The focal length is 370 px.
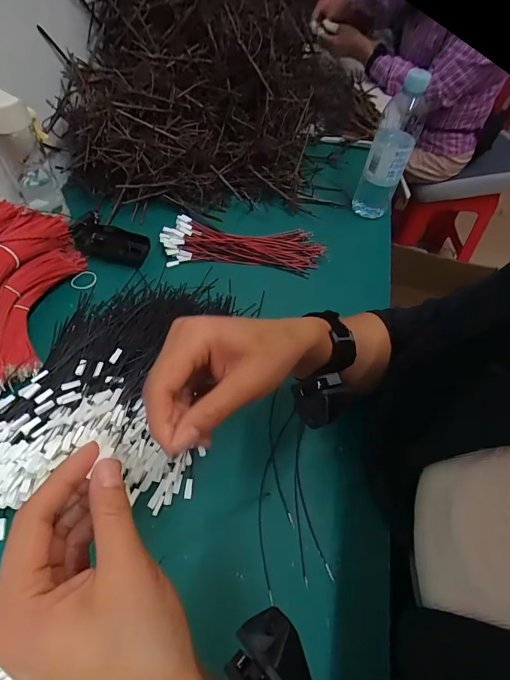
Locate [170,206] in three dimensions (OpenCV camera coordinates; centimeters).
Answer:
(-14.9, -23.6, 66.2)

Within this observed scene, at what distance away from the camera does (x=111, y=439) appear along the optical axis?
36.7 centimetres

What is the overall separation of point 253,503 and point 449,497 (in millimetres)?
192

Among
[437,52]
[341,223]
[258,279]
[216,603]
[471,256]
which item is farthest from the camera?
[471,256]

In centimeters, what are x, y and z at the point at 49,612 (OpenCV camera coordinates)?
(-8.3, 11.1, 15.2)

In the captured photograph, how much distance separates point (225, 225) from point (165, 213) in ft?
0.36

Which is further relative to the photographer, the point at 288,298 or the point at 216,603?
the point at 288,298

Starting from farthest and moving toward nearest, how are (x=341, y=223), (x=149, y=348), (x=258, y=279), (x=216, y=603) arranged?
(x=341, y=223)
(x=258, y=279)
(x=149, y=348)
(x=216, y=603)

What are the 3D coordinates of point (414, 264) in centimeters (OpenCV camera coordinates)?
(55.6, -26.2, 130.0)

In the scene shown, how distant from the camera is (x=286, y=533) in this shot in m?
0.38

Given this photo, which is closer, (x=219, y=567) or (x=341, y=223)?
(x=219, y=567)

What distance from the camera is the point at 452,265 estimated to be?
133.6cm

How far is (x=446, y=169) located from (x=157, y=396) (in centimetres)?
145.4

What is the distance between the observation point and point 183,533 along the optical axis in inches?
14.60

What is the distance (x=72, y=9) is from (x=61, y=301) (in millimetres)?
495

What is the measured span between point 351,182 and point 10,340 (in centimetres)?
66.4

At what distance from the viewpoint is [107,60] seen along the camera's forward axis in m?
0.66

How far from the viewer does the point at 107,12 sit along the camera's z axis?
618 mm

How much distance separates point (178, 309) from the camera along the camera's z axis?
0.53m

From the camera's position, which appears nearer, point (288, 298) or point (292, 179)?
point (288, 298)

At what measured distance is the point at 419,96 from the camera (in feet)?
1.83

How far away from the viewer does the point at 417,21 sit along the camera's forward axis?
1197 mm

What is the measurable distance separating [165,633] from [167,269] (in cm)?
49.0
